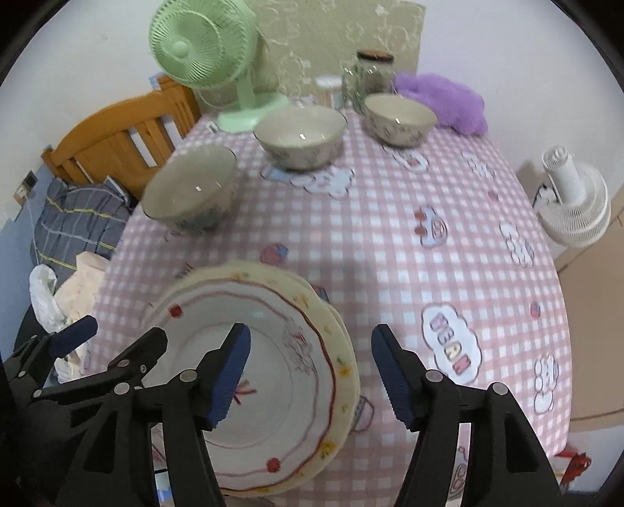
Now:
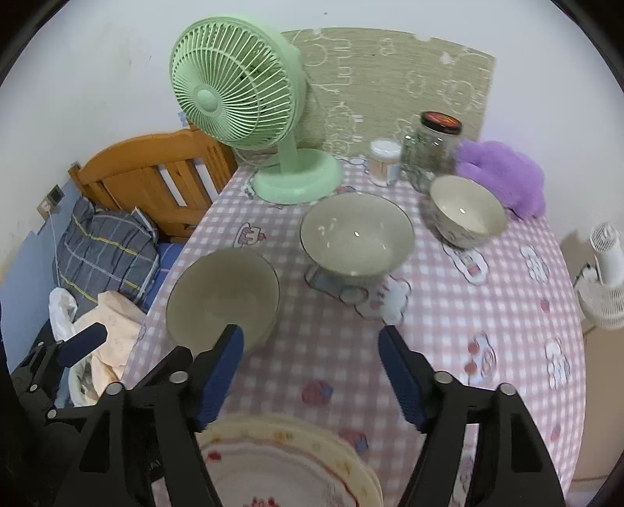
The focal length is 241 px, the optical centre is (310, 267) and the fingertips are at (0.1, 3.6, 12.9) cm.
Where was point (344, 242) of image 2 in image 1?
[292, 138]
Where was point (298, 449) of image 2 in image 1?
[254, 282]
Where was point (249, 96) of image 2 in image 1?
[214, 41]
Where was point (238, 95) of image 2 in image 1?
[205, 42]
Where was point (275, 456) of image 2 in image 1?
[232, 293]
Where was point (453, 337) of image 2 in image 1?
[398, 206]
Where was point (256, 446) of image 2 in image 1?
[215, 286]
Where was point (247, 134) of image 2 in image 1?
[211, 72]
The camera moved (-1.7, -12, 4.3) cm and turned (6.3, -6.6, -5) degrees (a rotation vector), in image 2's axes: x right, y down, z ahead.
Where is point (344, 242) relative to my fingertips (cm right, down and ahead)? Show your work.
Match in image 1: (292, 138)
Lens distortion: too large to triangulate
Depth by eye ≈ 30.3 cm
Right of the camera = (x − centre x) × depth ÷ focal length = (344 − 310) × 30.3 ÷ 241 = 4.3 cm
Down from the camera = (y − centre y) × depth ÷ focal length = (242 − 267) × 30.3 ÷ 241 = -3.1 cm
Offset = (right, down, depth) − fingertips = (4.3, -3.1, 30.3) − (0.1, 3.6, 12.9) = (4.2, -6.7, 17.4) cm
Between the fingers? no
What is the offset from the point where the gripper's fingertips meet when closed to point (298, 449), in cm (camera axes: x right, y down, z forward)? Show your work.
Match in image 1: (254, 282)
Lens distortion: too large to triangulate
Depth by eye ≈ 15.9 cm
Right of the camera ≈ -1.0 cm
Down from the camera ≈ 15.2 cm
Offset = (right, down, depth) − fingertips = (-1.0, 15.2, 15.9) − (0.1, 3.6, 12.9) = (-1.1, 11.6, 3.0) cm
Between the fingers? no
